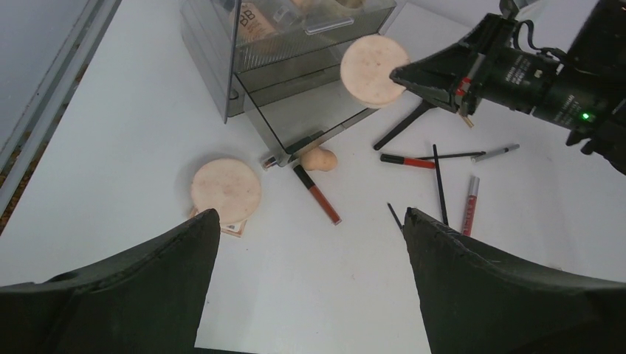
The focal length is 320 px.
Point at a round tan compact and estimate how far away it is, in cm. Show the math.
Position in the image: (374, 54)
Edges: (351, 45), (400, 94)
Apparent size = sqrt((400 - 351)^2 + (94 - 45)^2) = 69 px
True size: about 8.5 cm
Depth = focal length * true size / apparent size = 320 * 8.5 / 69 = 39.4 cm
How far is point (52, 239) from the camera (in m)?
0.358
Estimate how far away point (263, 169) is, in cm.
46.1
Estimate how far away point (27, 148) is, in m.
0.401
